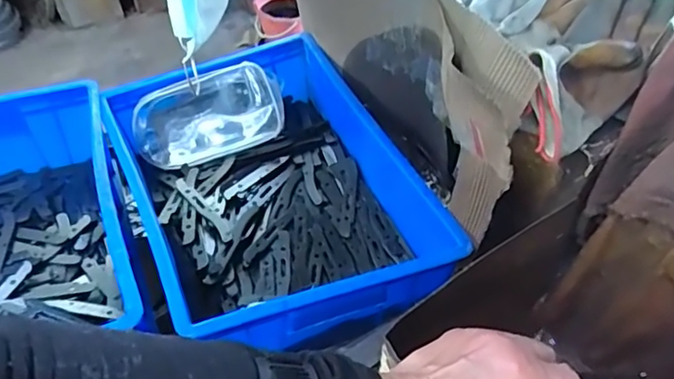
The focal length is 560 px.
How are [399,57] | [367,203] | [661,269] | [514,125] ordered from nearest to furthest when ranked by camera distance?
1. [661,269]
2. [514,125]
3. [399,57]
4. [367,203]

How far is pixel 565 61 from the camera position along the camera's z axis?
48.0 cm

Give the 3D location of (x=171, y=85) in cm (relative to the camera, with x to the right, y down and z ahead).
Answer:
(-21.8, -13.7, 74.1)

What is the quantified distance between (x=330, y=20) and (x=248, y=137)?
0.188 meters

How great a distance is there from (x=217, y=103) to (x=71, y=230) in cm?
24.3

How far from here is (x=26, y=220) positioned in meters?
0.695

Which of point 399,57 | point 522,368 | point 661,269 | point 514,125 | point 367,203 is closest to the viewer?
point 522,368

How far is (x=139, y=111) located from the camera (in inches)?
29.21

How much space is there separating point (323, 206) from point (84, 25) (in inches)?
65.13

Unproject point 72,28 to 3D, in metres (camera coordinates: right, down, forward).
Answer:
(-0.942, -0.572, 2.000)

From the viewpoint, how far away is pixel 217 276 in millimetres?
634

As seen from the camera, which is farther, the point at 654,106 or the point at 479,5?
the point at 479,5

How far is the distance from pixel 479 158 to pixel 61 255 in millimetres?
488

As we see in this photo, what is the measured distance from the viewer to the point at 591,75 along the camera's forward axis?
1.629 ft

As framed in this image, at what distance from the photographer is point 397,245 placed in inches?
26.98

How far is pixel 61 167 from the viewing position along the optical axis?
797 mm

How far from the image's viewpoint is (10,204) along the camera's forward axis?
0.716 m

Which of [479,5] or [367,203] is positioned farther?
[367,203]

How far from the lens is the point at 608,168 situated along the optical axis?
19.69 inches

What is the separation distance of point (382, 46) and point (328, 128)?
0.569 feet

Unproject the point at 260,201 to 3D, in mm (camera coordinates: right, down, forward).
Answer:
(-97, 16, 716)

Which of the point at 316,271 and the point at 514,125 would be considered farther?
the point at 316,271

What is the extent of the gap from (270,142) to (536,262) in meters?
0.390
